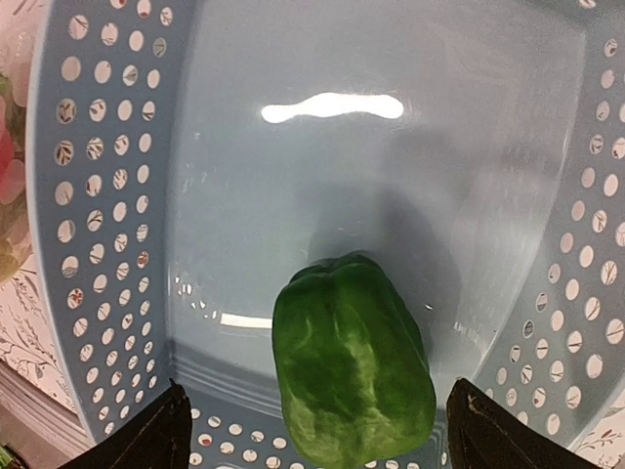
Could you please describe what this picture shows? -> A green bell pepper lies in a grey-blue plastic basket with perforated sides, with two dark gripper tips at the bottom edge of the view.
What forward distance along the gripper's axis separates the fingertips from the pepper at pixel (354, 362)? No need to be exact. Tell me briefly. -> Estimated 2 centimetres.
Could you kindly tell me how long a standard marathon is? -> About 42.2 kilometres
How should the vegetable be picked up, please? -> Grip it gently around its sides so that its skin and flesh aren't crushed.
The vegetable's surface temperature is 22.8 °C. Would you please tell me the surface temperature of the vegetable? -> 22.8 °C
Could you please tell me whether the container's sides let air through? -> Yes, they do.
